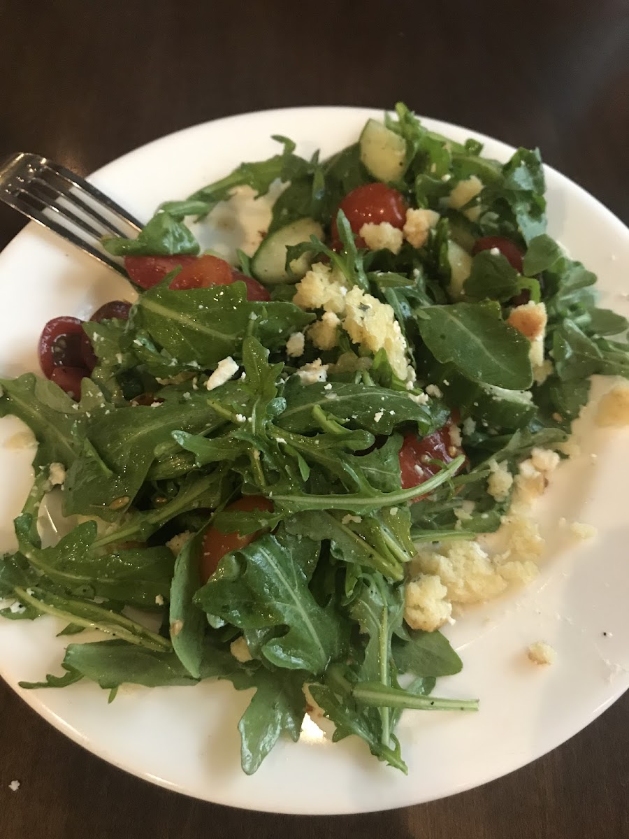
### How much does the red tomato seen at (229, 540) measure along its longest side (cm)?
3

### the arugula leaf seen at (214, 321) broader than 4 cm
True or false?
false

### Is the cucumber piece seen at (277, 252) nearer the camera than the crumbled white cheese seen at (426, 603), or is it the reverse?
crumbled white cheese

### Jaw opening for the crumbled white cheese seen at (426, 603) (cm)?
2

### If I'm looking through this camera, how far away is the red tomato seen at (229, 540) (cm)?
25

